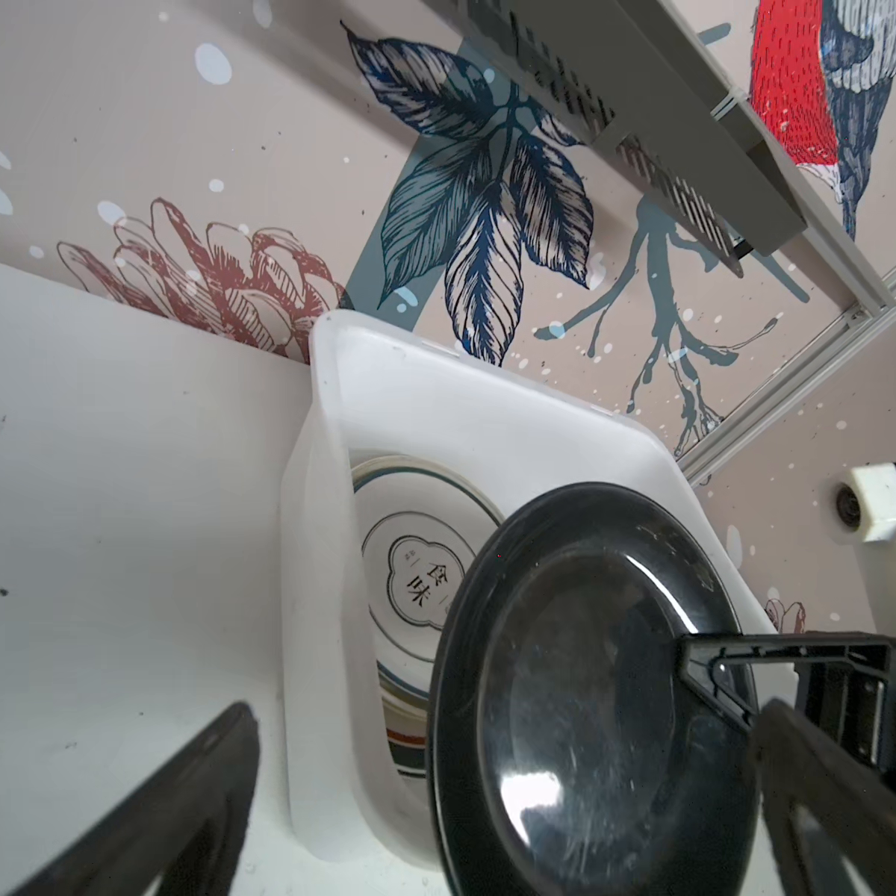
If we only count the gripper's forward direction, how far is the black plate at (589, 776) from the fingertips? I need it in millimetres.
48 mm
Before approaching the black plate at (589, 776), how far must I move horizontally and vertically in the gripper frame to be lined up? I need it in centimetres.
3.2 cm right; 9.4 cm down
